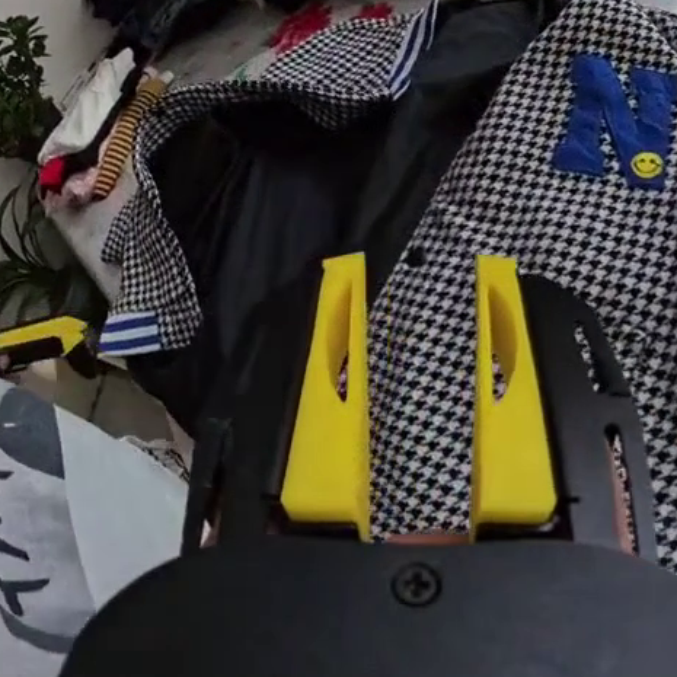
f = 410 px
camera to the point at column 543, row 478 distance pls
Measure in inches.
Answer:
2.5
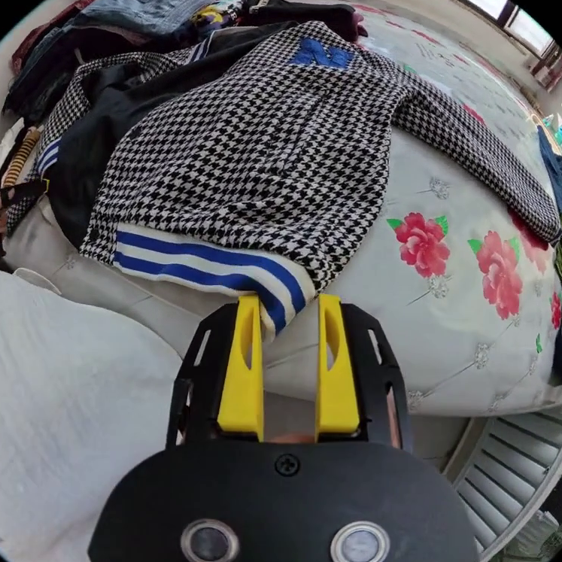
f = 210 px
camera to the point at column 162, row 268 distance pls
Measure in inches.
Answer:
7.5
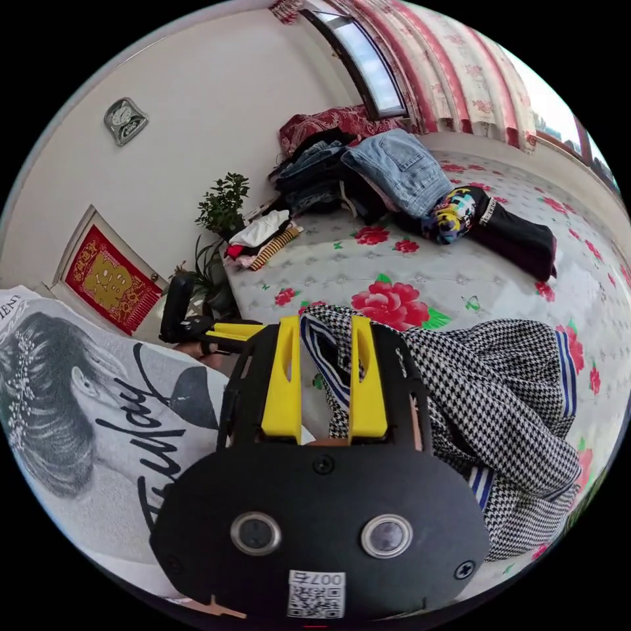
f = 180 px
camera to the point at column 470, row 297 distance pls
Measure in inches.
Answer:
15.1
